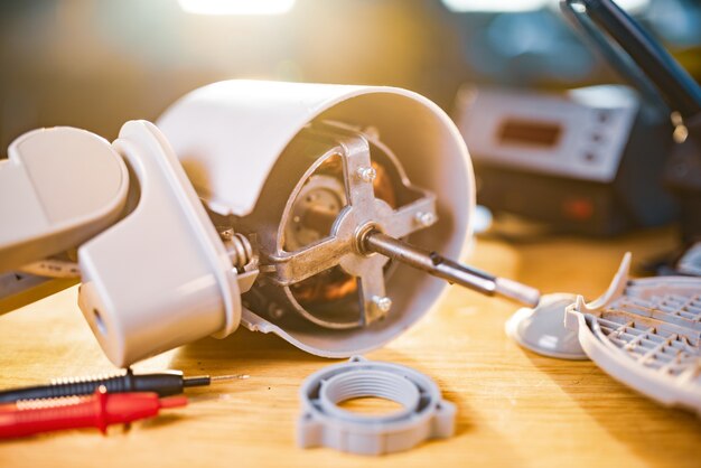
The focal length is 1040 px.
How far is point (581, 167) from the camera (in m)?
0.579
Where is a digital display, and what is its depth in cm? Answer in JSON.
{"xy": [529, 132], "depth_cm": 61.9}
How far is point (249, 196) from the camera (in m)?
0.376
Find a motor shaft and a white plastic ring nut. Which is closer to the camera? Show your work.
Motor shaft: pixel (448, 269), depth: about 38.9 cm
White plastic ring nut: pixel (372, 427), depth: about 35.2 cm
Compare the depths: 35.2 < 38.9
Closer: white plastic ring nut
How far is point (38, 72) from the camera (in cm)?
61.4
